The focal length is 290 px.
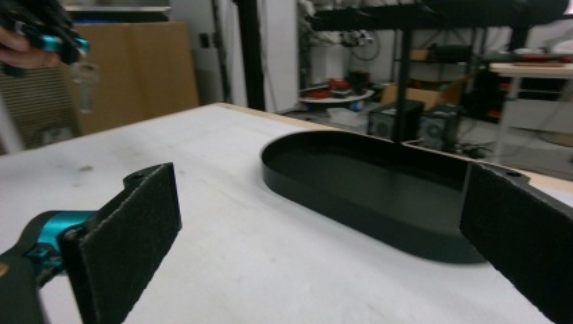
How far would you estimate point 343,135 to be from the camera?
1.433ft

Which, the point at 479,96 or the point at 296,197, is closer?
the point at 296,197

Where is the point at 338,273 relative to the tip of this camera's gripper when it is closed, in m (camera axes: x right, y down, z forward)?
(0.033, 0.083, 0.121)

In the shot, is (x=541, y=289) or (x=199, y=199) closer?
(x=541, y=289)

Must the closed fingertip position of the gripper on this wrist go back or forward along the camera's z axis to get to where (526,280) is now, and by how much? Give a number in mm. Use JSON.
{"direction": "back", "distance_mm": 44}

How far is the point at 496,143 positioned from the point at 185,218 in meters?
1.778

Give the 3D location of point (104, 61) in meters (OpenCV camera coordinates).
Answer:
(-1.065, -0.587, 1.710)

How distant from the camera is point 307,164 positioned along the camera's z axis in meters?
0.415

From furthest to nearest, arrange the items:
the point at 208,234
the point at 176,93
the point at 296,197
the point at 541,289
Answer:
the point at 176,93, the point at 296,197, the point at 208,234, the point at 541,289

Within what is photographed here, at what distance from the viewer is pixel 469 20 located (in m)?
0.261

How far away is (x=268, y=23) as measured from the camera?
2.465m

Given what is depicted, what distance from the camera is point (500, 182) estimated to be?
0.076m

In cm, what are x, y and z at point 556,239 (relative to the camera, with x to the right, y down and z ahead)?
(5.7, 1.7, 6.1)

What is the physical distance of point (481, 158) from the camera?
5.947 ft

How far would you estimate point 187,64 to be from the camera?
204.3 centimetres

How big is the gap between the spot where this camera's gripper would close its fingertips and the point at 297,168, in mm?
293

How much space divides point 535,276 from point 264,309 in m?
0.177

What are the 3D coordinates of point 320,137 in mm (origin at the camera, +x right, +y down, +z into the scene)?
(53, -37, 448)

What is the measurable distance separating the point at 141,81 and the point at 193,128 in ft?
5.088

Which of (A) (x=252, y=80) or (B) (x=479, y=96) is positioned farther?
(B) (x=479, y=96)

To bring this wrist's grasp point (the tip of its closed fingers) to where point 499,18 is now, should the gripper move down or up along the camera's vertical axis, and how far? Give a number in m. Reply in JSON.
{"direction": "up", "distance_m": 0.128}

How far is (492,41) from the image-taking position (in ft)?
8.572

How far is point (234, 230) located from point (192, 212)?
0.201ft

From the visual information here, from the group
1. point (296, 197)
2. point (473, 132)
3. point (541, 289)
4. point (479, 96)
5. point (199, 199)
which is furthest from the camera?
point (479, 96)

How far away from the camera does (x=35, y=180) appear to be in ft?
1.361

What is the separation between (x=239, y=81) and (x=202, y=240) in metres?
1.930

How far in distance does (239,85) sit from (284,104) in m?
0.803
